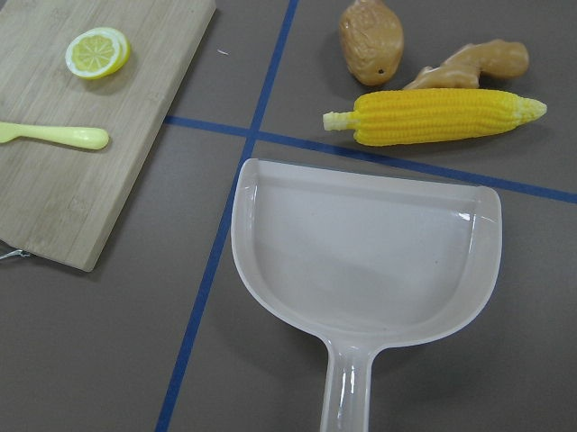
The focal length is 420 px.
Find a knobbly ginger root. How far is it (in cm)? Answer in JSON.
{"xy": [498, 58], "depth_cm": 41.6}
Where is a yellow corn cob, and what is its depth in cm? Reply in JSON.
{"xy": [389, 117], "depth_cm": 38.1}
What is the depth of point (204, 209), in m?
0.410
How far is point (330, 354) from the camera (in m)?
0.295
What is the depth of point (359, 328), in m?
0.361
